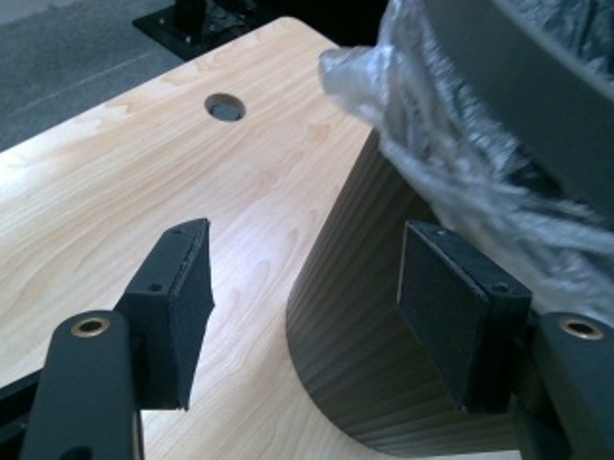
The z-distance from the camera to pixel (348, 368) is 26.7 cm.
The Euclidean distance from pixel (177, 332) to pixel (453, 294) measures 5.3 cm.
Pixel (4, 257) is at a depth of 30.9 cm.
Out of pixel (196, 25) and pixel (164, 395), closest to the camera is pixel (164, 395).
From where the picture was taken, pixel (453, 294) is about 8.4 cm away.
The depth of pixel (139, 330) is 7.1 cm.
